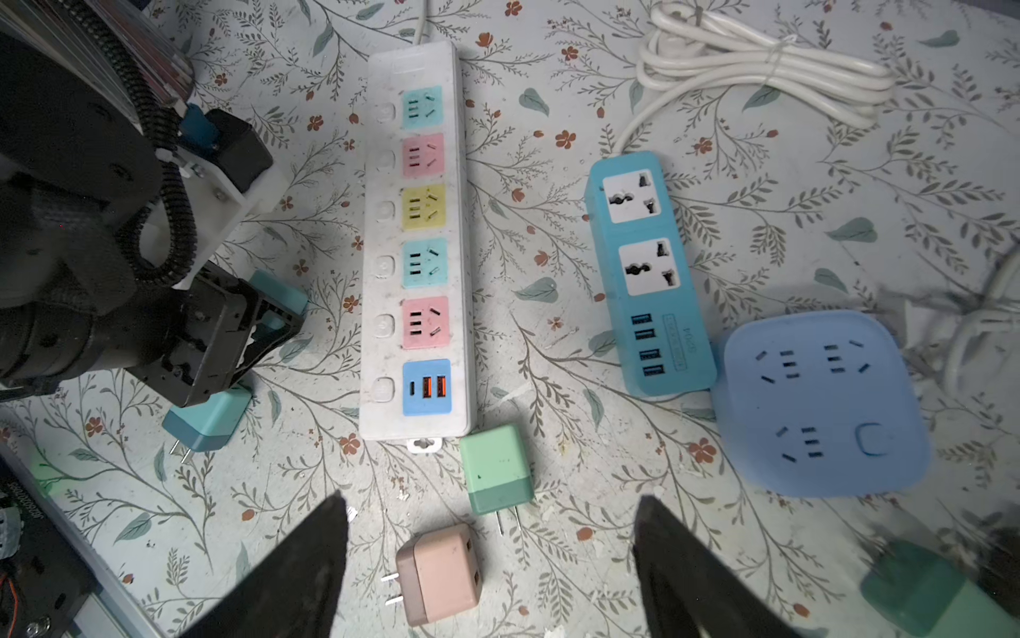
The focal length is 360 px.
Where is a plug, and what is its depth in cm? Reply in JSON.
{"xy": [437, 577], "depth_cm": 22.1}
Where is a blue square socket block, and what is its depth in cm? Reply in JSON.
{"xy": [426, 375], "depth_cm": 24.6}
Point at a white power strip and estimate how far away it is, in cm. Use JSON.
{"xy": [416, 291], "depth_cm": 25.9}
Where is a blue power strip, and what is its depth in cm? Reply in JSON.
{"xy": [667, 362], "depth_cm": 22.5}
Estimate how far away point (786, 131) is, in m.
0.277
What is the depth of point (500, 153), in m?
0.308
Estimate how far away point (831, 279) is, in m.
0.250
